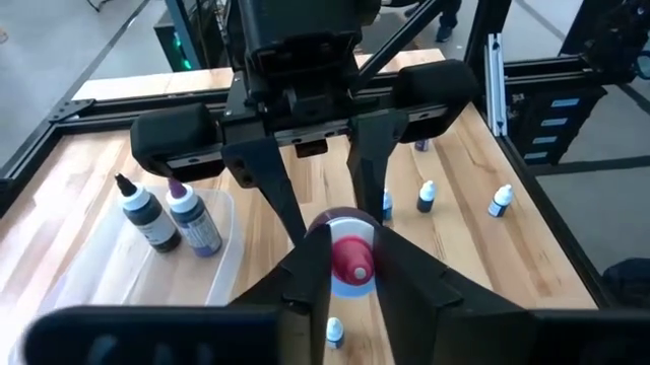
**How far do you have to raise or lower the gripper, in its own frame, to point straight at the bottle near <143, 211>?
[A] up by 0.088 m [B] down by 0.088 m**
[B]

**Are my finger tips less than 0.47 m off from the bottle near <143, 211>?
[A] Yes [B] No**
[A]

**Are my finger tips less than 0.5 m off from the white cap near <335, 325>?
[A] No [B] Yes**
[B]

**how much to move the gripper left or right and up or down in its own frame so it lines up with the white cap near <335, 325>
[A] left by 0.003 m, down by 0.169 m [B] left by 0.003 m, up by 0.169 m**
[A]

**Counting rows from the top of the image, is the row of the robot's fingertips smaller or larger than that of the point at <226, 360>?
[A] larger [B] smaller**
[B]

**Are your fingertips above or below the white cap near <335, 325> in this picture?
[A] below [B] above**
[B]

